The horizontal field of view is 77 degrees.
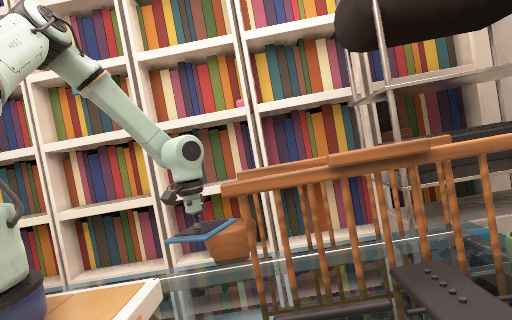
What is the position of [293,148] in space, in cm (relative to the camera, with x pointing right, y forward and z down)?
(23.2, 197.2, -7.1)

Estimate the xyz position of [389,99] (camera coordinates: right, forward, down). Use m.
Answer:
(0.470, 1.124, -0.213)

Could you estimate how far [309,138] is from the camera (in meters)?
1.981

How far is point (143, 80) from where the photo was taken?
6.224 ft

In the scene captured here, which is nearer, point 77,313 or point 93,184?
point 77,313

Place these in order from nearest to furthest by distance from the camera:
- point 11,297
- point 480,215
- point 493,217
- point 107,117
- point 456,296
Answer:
point 11,297 → point 456,296 → point 493,217 → point 480,215 → point 107,117

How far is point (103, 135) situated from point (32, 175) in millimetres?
617

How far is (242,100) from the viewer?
75.22 inches

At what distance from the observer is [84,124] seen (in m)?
2.028

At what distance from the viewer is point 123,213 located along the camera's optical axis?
2042 mm

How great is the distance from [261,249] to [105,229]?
1.017m

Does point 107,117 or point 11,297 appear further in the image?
point 107,117

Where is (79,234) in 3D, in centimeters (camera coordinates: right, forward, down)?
(-114.0, 206.2, 48.1)

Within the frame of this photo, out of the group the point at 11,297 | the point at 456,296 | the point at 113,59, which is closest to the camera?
the point at 11,297

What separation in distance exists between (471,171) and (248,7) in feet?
4.906

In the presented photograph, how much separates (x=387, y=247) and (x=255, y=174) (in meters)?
0.486

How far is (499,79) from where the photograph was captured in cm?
152.1

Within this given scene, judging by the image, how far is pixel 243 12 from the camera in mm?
1949

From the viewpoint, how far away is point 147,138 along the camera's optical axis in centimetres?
75.9

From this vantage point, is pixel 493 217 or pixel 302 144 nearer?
pixel 493 217

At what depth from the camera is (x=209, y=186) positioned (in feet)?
6.150

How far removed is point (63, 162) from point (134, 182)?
18.83 inches

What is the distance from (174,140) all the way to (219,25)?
1.450 meters
